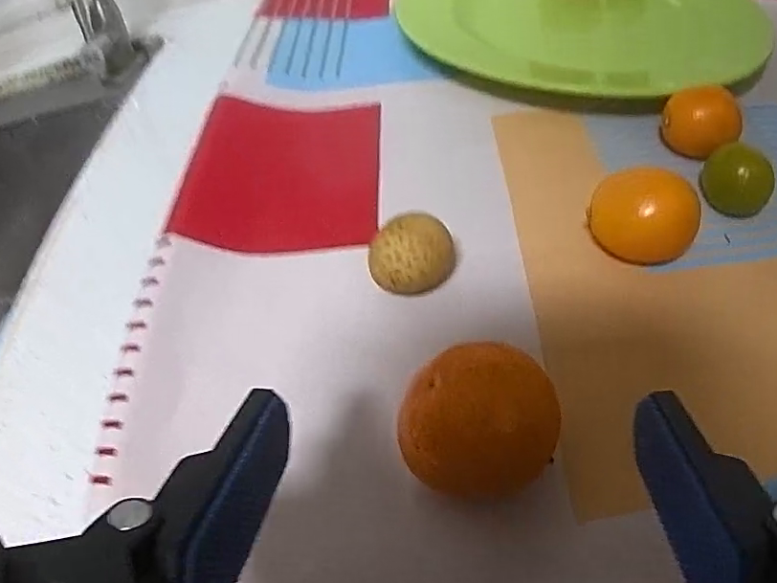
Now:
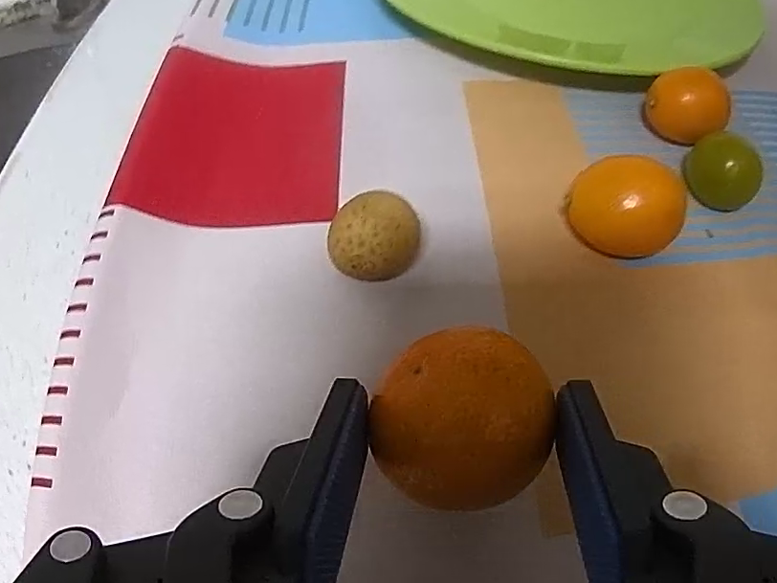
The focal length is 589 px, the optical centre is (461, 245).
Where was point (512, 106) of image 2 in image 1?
[537, 135]
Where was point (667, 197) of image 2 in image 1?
[681, 204]
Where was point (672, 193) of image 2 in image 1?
[685, 200]
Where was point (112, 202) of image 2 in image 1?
[168, 234]
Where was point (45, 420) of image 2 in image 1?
[106, 425]
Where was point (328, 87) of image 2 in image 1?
[366, 126]
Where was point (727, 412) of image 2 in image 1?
[749, 401]
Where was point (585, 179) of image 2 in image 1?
[602, 192]
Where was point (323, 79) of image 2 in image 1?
[361, 120]
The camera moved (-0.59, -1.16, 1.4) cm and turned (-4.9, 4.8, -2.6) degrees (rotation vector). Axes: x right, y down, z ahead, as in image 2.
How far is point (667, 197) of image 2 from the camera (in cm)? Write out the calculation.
Match in image 1: (681, 204)
Lens distortion: too large to triangulate
Estimated depth: about 16.9 cm
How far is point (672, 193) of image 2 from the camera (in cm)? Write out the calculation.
Match in image 1: (685, 200)
Lens distortion: too large to triangulate
Estimated depth: about 17.0 cm
